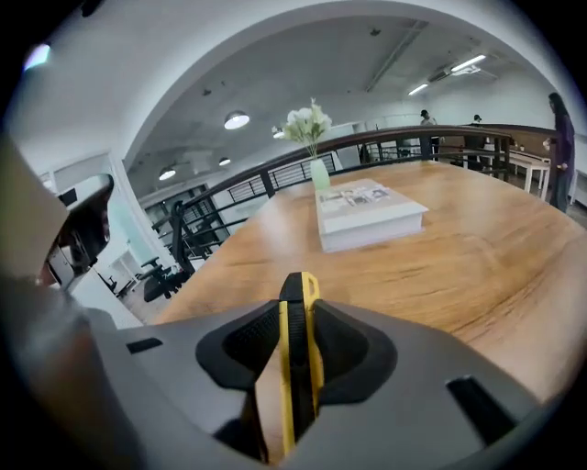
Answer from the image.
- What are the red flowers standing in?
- The flowers are white, not red, and they stand in a pale green vase.
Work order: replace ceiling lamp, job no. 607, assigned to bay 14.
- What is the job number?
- The job number is 607.
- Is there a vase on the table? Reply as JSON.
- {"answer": "yes"}
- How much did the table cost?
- Can't tell from the photo.
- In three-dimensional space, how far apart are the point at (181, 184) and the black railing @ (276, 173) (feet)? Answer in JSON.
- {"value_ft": 14}
